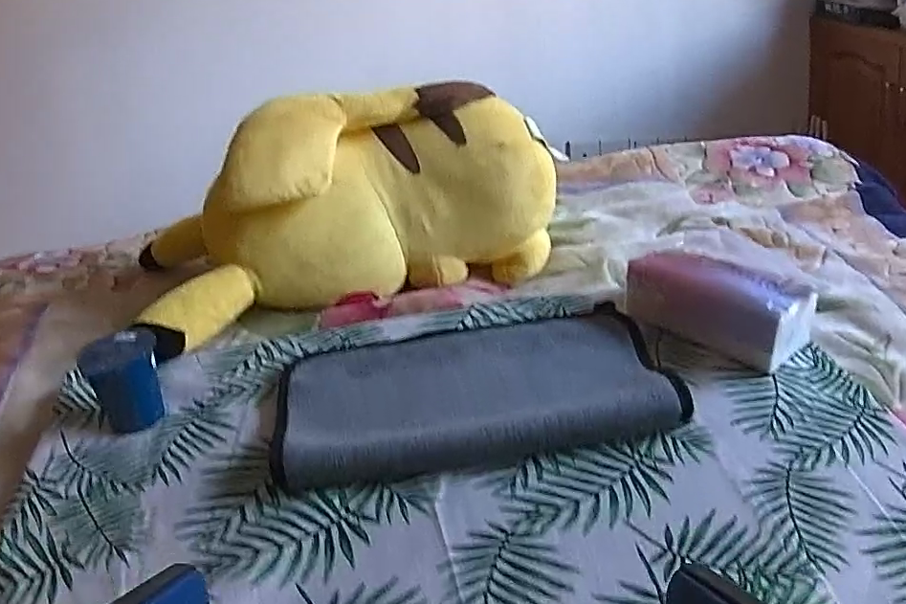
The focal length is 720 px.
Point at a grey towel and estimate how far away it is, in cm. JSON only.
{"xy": [470, 403], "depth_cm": 50.8}
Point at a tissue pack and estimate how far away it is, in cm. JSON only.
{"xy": [723, 307], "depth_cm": 54.6}
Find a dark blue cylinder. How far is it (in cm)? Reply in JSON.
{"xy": [127, 379], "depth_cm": 51.3}
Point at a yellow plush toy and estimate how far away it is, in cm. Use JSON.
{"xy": [379, 202], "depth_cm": 70.6}
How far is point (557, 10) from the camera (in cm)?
152.6
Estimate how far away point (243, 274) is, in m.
0.684
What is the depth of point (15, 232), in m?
1.607
